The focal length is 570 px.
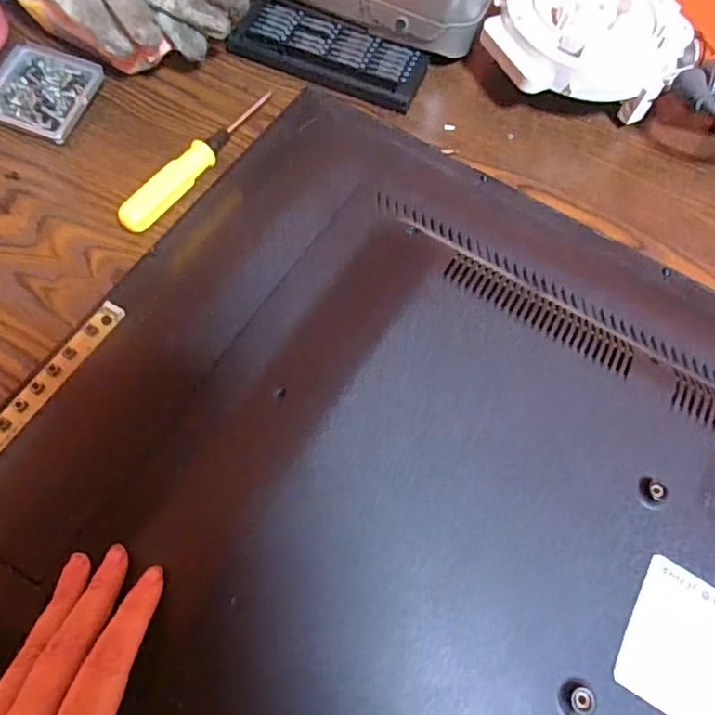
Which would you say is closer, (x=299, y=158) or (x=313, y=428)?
(x=313, y=428)

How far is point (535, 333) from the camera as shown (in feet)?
0.990

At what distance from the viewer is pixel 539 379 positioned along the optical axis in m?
0.290

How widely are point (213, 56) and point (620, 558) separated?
0.457 meters

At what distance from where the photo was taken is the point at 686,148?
1.548 feet

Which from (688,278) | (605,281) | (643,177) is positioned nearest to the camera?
(605,281)

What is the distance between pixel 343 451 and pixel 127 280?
0.186 metres

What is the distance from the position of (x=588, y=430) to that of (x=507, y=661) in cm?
11.4

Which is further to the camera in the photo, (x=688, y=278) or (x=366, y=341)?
(x=688, y=278)

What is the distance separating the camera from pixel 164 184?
0.387 metres

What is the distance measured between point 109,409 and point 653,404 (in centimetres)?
28.7

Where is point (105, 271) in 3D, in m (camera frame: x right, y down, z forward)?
(-0.167, -0.057, 0.374)

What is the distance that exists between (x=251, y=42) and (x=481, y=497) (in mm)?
403

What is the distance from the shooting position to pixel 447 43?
455 mm

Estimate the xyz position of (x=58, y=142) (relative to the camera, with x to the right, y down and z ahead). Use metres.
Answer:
(-0.214, -0.154, 0.405)

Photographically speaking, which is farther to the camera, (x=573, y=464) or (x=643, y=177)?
(x=643, y=177)

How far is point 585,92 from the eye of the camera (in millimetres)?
433

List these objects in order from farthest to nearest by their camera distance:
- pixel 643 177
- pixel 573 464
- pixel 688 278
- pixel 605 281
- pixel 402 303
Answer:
pixel 643 177, pixel 688 278, pixel 605 281, pixel 402 303, pixel 573 464

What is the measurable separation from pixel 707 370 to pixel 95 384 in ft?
1.145

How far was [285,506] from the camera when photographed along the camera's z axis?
26.5cm

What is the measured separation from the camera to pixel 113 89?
0.432m

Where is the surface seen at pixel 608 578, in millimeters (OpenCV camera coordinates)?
(111, 98, 252)

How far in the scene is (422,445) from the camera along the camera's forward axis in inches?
10.81
